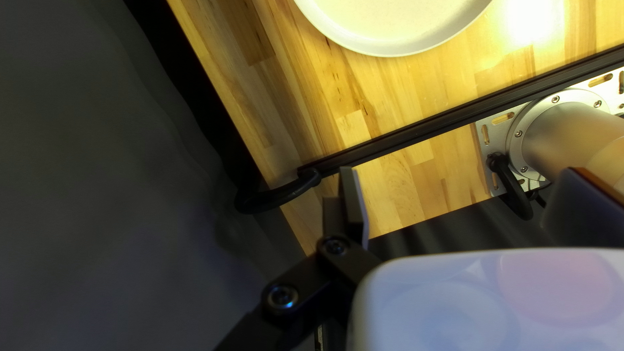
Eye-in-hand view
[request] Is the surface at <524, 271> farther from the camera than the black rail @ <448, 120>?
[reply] No.
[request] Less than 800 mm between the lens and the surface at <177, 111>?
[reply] Yes.
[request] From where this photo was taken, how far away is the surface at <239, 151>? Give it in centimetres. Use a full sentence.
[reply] Seen from the camera, the surface at <239, 151> lies at a depth of 47.3 cm.
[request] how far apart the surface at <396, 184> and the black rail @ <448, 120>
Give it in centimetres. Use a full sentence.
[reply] The surface at <396, 184> and the black rail @ <448, 120> are 10.7 cm apart.
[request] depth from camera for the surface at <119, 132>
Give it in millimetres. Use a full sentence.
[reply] The depth of the surface at <119, 132> is 387 mm.
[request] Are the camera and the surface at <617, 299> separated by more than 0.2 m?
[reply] No.
